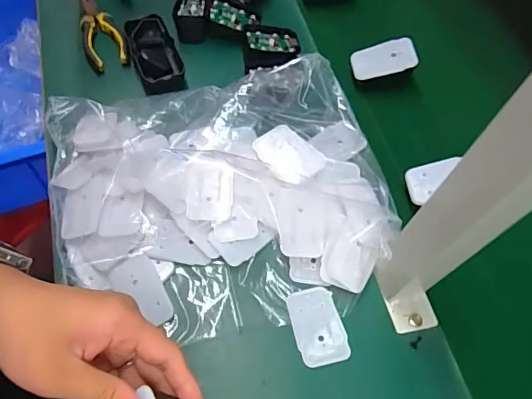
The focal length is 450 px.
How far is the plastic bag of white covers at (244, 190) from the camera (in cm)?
44.7
